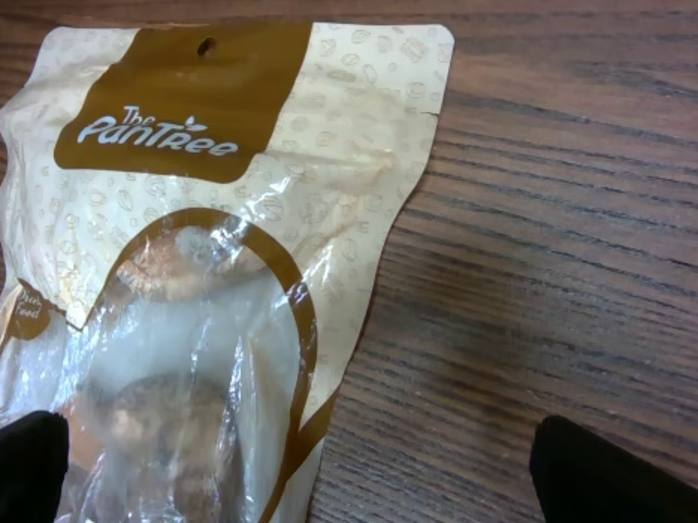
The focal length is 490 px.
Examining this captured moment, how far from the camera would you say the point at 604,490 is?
0.077 metres

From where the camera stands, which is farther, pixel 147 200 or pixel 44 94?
pixel 44 94

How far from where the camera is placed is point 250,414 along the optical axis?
5.39 inches

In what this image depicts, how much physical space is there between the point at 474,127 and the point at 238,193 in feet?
0.228

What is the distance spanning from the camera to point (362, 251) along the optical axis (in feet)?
0.476

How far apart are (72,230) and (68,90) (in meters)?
0.054

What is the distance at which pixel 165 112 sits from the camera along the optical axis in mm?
147

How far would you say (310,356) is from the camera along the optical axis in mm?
145

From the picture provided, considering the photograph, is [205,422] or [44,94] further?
[44,94]

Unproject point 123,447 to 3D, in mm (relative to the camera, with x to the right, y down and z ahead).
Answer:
(-65, 53, 133)

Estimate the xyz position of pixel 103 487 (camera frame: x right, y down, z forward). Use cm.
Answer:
(-7.0, 6.5, 13.2)

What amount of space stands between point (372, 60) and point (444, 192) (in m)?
0.046

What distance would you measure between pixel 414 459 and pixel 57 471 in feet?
0.296

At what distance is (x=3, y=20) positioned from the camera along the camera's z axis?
0.190 m

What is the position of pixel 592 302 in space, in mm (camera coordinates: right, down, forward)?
(62, 11, 130)

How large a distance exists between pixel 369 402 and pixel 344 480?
2.4cm

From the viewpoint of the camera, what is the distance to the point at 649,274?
5.04 inches

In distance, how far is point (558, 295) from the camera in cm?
13.2

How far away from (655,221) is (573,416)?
5.3 cm

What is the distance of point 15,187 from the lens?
6.13 inches
